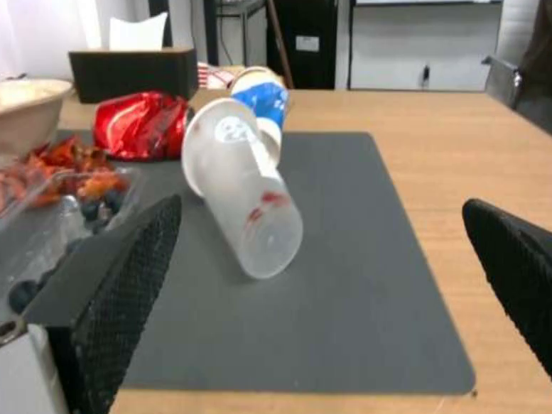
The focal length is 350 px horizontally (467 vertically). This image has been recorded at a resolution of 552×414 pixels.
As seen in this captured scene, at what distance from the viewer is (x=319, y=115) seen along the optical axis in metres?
0.629

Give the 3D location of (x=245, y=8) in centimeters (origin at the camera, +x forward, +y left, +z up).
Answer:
(170.2, 15.2, 74.6)

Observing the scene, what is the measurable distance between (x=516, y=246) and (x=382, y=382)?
0.141 meters

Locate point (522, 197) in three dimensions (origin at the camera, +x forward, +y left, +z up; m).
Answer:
(0.372, -0.277, 0.008)

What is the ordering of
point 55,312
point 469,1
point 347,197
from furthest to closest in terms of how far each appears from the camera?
point 469,1 → point 347,197 → point 55,312

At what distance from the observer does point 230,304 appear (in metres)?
0.270

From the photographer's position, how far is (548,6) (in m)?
1.316

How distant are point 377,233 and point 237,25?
1542 millimetres

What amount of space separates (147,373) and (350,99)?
59.2 cm

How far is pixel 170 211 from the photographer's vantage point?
111 mm

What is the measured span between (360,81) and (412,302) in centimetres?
267.4

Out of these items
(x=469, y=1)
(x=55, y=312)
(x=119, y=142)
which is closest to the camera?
(x=55, y=312)

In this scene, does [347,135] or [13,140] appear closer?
[13,140]

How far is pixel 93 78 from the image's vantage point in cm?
68.2

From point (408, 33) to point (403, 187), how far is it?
254.8 cm

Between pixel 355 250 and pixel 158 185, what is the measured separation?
243 millimetres

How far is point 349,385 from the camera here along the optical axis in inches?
8.33

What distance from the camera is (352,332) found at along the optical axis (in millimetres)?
243

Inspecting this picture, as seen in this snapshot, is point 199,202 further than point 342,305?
Yes

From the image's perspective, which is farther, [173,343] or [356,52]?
[356,52]

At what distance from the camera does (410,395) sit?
0.670 ft

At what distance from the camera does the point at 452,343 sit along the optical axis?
23.0 cm

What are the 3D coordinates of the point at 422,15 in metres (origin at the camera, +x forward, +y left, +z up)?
(2.526, -1.113, 1.091)
